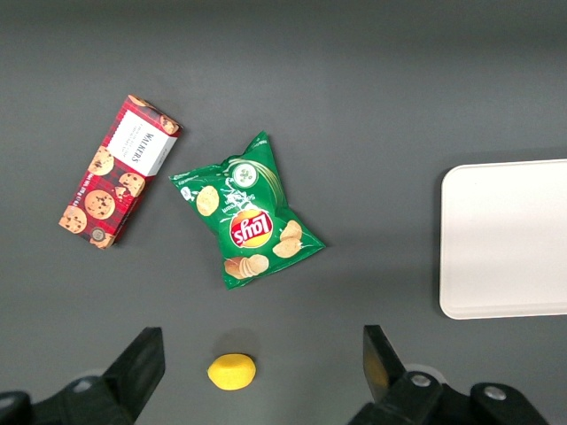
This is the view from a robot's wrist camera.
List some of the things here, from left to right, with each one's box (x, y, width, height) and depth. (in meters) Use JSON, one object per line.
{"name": "red cookie box", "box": [59, 95, 124, 154], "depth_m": 0.484}
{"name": "green chip bag", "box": [170, 132, 155, 157], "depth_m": 0.497}
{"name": "yellow lemon", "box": [207, 353, 49, 37], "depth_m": 0.557}
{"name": "white tray", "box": [440, 159, 127, 161], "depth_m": 0.550}

